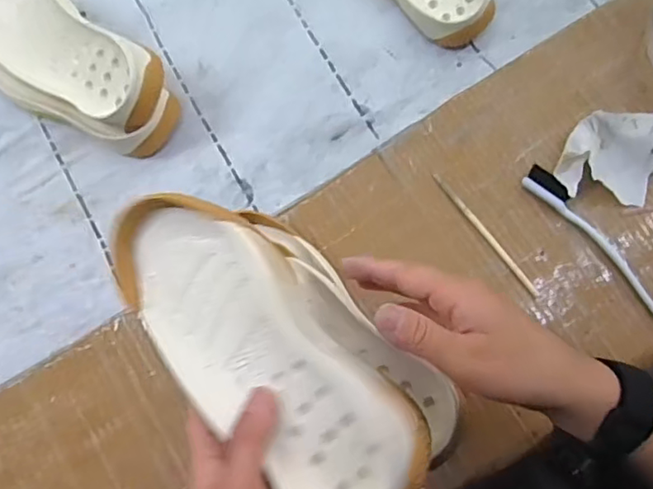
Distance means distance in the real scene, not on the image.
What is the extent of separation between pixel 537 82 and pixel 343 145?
0.577 feet

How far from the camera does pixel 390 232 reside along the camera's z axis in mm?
470

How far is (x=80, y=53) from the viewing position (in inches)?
21.47

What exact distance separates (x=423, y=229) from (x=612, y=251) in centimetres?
15.0

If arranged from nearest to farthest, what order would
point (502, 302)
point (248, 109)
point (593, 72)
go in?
1. point (502, 302)
2. point (593, 72)
3. point (248, 109)

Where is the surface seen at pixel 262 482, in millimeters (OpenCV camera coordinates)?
(-29, 118, 296)

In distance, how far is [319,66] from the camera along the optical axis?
1.822ft

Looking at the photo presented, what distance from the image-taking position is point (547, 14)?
0.540 meters

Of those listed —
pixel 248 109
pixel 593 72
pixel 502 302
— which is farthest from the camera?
pixel 248 109

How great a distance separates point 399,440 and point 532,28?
426mm

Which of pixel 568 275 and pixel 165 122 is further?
pixel 165 122

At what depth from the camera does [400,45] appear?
55.1 centimetres

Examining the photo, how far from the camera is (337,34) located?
22.12 inches

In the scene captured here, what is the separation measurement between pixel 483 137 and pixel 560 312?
157mm

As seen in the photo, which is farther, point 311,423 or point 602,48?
point 602,48

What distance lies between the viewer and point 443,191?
1.552 feet

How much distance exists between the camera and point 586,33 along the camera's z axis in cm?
49.8

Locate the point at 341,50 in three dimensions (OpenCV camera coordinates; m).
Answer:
(0.018, -0.177, 0.557)

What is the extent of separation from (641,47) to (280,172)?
0.329 metres

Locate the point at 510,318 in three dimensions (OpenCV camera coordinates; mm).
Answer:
(94, 38, 289)

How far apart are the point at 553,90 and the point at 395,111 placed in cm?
13.8

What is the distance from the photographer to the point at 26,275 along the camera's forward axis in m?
0.540

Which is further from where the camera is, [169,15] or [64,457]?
[169,15]
